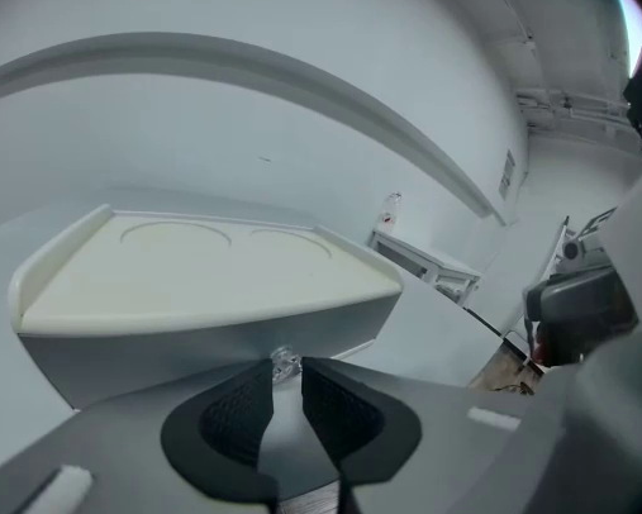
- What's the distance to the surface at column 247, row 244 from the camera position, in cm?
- 13.4 centimeters or so.
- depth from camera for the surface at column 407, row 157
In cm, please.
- 129.5 centimeters from the camera.
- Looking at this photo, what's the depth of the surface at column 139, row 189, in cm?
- It's about 63.8 centimeters away.
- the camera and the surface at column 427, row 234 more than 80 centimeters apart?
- yes
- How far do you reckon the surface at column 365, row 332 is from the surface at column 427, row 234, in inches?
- I'd say 73.2 inches.
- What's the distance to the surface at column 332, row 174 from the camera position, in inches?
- About 44.5 inches from the camera.
